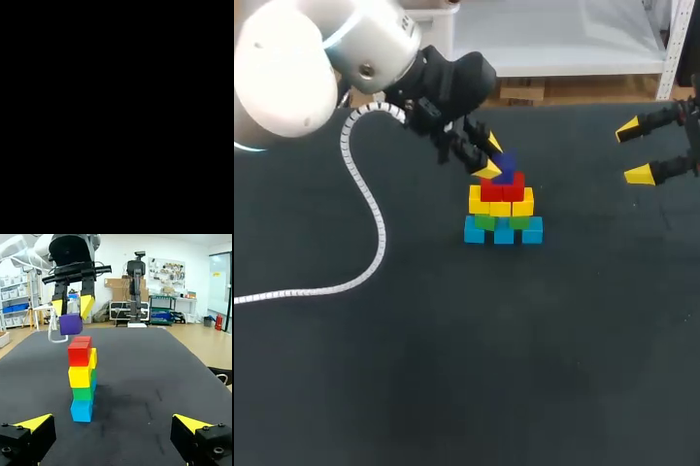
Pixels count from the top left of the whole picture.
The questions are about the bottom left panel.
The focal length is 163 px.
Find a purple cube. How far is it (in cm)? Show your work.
Pixel: (70, 323)
Edges: (70, 313), (70, 335)
Size in pixels = 335 - 313 = 22 px
Actual size: about 3.3 cm
Depth = focal length * actual size / size in pixels = 163 * 3.3 / 22 = 24.4 cm
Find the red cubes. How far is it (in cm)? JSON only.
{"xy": [79, 351], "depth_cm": 23.6}
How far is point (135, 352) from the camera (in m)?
0.524
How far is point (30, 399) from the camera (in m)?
0.296
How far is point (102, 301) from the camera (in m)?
4.220
